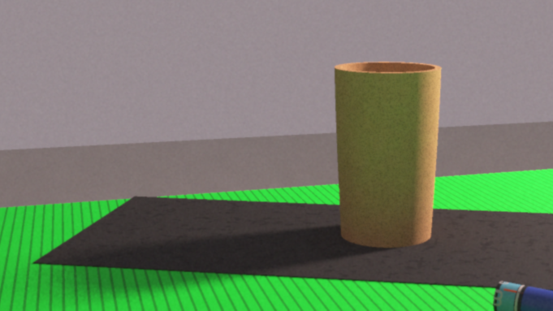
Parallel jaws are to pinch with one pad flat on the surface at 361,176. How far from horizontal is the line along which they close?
3 deg
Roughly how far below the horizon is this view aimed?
12 deg
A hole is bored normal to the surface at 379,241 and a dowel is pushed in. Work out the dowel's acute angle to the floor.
3 deg
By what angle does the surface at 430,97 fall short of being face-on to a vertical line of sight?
88 deg
